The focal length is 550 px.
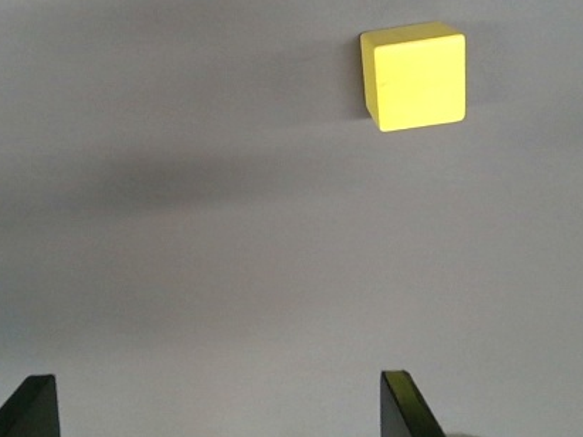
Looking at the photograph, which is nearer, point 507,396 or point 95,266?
point 95,266

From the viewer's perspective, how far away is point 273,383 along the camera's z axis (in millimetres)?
470

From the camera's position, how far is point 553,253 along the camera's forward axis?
41.9 cm

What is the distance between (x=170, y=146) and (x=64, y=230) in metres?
0.106

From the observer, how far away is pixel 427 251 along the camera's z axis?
414mm

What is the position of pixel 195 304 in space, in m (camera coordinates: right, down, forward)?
(-0.076, 0.066, 0.429)

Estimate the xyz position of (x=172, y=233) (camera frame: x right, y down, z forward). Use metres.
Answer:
(-0.087, 0.011, 0.398)

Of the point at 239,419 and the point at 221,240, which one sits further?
the point at 239,419

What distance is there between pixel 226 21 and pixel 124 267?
7.77 inches

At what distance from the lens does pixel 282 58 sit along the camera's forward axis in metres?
0.343

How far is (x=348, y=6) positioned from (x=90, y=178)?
8.19 inches

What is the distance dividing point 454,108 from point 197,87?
0.159m

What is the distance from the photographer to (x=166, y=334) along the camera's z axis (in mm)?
442

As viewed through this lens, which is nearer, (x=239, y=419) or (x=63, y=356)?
(x=63, y=356)

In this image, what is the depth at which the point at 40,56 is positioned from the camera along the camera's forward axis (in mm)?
334

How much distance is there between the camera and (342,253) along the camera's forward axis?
41.2cm

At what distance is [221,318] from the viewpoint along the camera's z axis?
436 mm

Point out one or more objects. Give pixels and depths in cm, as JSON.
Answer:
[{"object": "block", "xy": [413, 77], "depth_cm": 30.7}]
